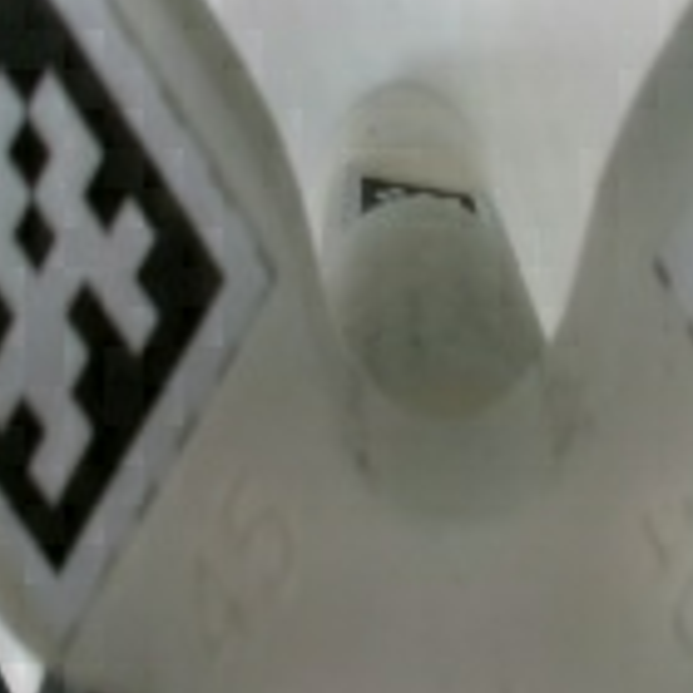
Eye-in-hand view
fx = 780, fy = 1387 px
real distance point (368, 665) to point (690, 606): 1 inch.
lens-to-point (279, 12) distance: 6 inches.
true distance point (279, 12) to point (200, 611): 4 inches.
